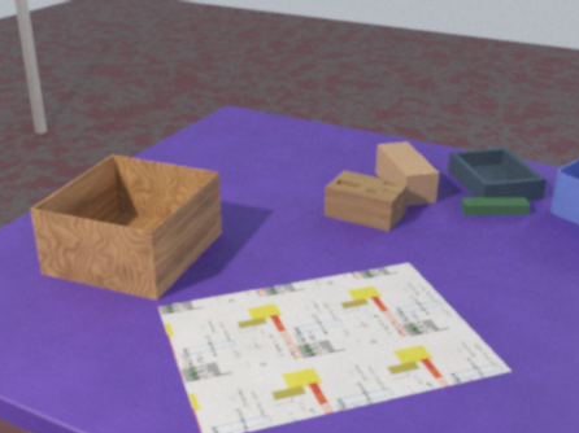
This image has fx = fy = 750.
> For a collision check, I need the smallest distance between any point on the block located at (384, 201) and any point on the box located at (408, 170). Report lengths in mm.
17 millimetres.
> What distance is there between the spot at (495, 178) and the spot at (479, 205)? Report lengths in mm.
115 millimetres.
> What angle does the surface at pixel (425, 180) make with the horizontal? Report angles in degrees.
89°.
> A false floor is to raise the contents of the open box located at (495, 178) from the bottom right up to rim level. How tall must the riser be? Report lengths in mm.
23 millimetres.
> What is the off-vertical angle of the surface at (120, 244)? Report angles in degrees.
0°.
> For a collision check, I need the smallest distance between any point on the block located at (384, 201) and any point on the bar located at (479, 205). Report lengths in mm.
77 millimetres.
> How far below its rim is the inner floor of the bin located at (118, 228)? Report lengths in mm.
81 millimetres.
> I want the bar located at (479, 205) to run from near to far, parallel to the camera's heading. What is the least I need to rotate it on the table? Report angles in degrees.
88°.
